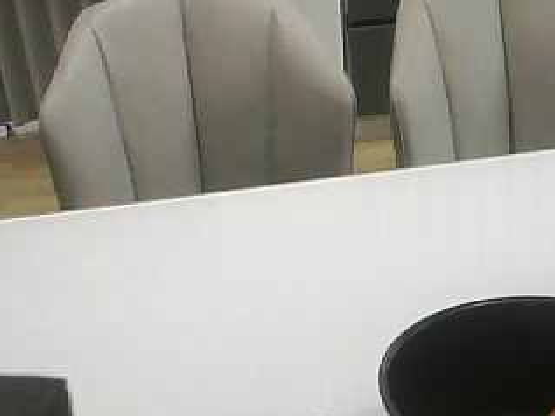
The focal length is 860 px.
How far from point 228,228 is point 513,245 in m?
0.284

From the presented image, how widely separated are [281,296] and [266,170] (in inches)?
28.85

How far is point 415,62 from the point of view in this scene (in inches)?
54.19

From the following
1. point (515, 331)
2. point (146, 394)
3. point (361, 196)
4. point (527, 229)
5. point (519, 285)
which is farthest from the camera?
point (361, 196)

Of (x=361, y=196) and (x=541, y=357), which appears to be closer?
(x=541, y=357)

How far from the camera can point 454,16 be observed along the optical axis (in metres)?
1.433

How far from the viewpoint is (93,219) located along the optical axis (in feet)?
3.017

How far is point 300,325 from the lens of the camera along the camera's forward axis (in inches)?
26.50

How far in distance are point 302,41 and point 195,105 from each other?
0.211 m

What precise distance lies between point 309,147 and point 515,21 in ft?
1.390

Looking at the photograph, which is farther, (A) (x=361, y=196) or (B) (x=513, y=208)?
(A) (x=361, y=196)

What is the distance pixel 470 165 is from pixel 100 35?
2.228 feet

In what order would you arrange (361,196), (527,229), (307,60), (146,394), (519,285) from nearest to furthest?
(146,394)
(519,285)
(527,229)
(361,196)
(307,60)

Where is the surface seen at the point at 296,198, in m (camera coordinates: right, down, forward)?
(0.021, -0.010, 0.933)

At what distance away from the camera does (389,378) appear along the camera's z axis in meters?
0.437

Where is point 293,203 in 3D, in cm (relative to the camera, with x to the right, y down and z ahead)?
(1.7, -0.5, 91.8)

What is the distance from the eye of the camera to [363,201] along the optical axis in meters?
0.906

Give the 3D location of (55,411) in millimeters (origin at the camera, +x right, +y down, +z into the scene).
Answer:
(-27, 25, 108)

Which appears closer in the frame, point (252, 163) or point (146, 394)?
point (146, 394)

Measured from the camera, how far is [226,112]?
56.77 inches

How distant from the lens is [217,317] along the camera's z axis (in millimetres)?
701

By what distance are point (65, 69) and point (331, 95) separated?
40.9 cm

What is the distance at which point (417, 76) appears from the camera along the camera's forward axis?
136.8cm
